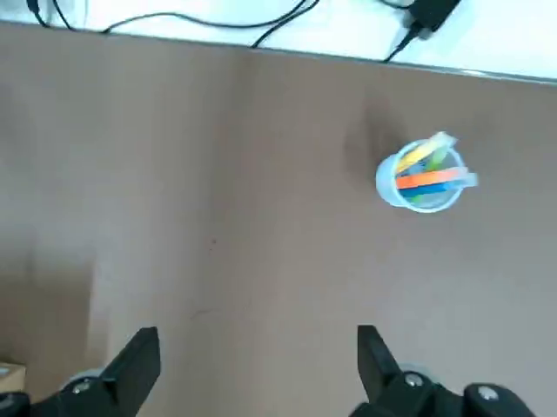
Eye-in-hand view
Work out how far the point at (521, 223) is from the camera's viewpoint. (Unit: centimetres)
49.5
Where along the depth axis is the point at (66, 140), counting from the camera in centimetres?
53.5
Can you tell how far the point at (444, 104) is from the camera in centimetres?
49.6
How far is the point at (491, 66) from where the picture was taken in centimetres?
49.1
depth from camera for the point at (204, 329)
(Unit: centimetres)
53.2
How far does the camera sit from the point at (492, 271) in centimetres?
50.1
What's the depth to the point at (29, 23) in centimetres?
53.3
